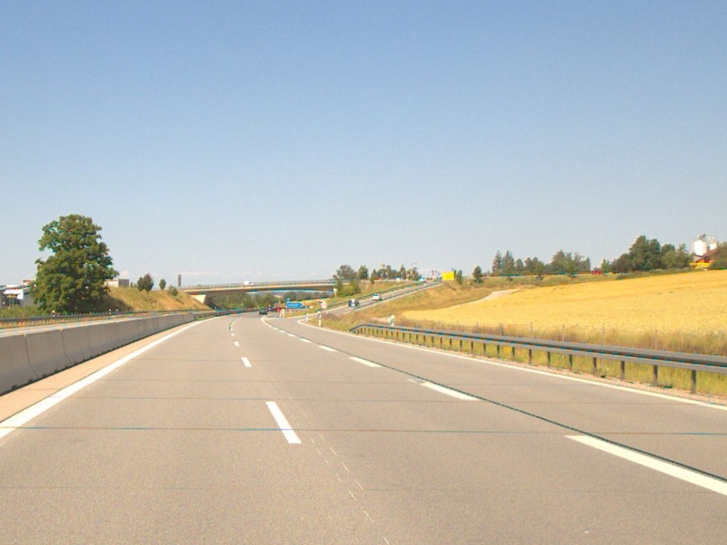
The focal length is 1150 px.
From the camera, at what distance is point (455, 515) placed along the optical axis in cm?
876

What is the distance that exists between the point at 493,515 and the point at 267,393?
1232 centimetres

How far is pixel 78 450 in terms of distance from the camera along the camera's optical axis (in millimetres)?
12115

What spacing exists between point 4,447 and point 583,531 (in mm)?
6784

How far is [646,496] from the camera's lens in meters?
9.99

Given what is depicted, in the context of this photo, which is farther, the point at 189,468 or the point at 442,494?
the point at 189,468

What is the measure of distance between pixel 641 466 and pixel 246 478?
4129 mm

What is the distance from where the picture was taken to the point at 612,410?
1847 cm

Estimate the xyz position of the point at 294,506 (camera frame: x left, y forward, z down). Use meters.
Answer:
(0.55, 9.02, 1.76)

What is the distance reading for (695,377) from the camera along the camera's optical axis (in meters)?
23.7

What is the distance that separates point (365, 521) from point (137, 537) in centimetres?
177

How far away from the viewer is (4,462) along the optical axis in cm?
1113

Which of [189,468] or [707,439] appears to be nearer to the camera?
[189,468]

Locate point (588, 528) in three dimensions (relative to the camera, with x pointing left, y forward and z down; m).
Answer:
(-1.59, 8.32, 1.74)

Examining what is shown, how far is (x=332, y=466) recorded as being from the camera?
11236 millimetres

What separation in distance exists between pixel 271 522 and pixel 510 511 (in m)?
1.95

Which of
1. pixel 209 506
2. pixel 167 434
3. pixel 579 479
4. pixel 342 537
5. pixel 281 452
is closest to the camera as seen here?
pixel 342 537

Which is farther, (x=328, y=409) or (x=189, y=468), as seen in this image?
(x=328, y=409)

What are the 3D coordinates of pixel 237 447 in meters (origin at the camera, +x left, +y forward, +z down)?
(1.39, 12.62, 1.85)

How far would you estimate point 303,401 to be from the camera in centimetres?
1907

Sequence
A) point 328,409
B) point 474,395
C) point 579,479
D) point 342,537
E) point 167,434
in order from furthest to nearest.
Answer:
point 474,395, point 328,409, point 167,434, point 579,479, point 342,537

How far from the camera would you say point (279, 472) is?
10860 mm

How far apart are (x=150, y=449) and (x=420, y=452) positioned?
116 inches
